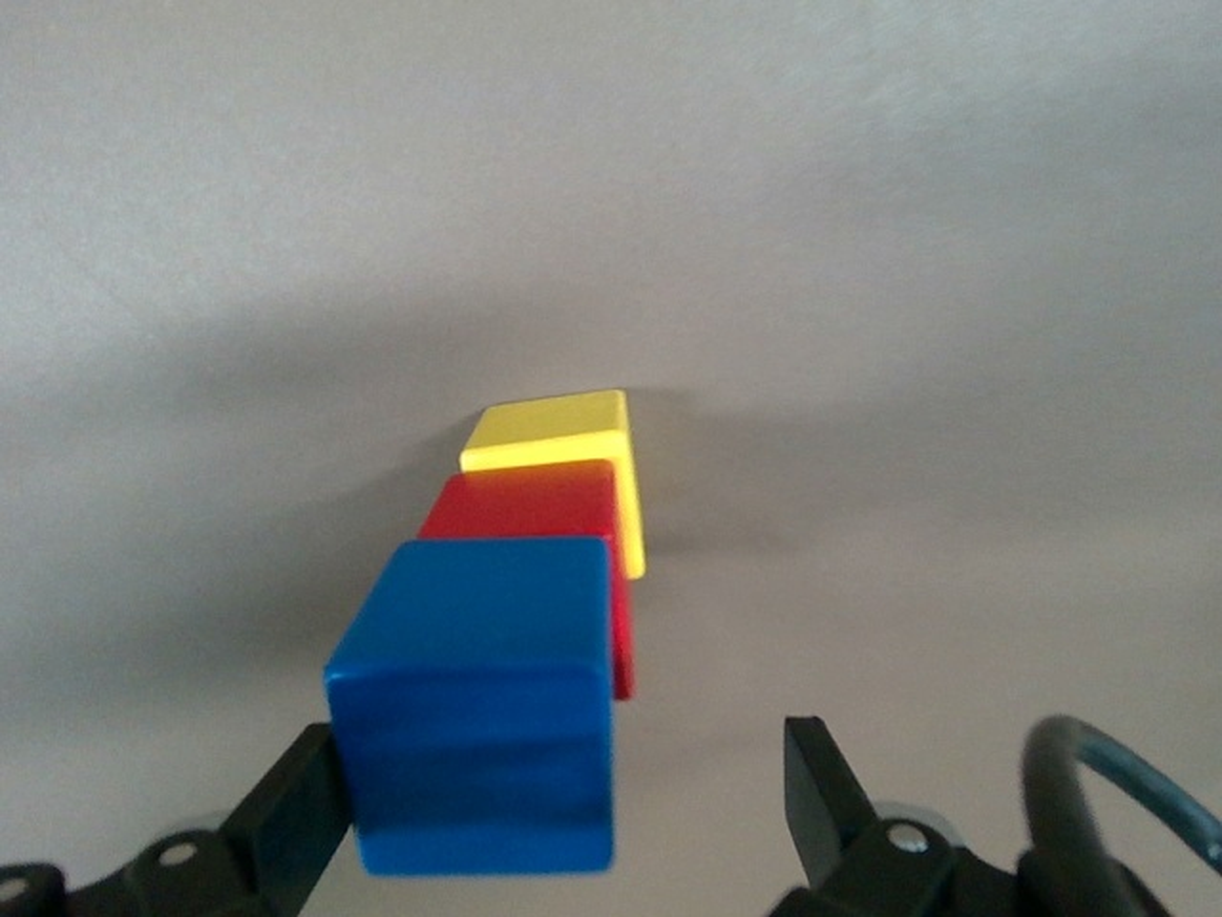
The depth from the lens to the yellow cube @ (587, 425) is 22.4 cm.
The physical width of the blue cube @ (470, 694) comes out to 5.1 cm.
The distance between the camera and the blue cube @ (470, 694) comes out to 13.2 cm.
